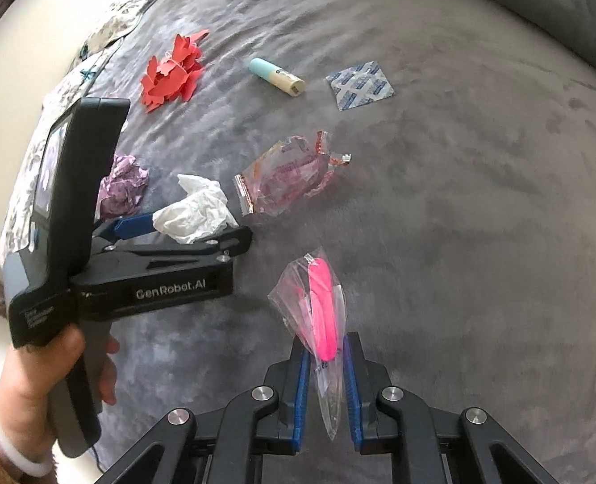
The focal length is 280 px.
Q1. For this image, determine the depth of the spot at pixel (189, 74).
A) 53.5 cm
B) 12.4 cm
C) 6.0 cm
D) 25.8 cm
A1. D

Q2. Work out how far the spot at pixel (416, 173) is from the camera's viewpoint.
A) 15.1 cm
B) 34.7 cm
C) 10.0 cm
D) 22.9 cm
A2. A

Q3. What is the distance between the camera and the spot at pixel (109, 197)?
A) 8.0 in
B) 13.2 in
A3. A

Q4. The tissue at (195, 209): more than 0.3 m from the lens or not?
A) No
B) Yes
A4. A

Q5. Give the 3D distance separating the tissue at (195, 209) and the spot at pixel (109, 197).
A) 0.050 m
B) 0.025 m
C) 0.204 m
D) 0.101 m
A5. D

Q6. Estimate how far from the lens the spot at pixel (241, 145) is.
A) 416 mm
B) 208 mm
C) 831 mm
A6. B

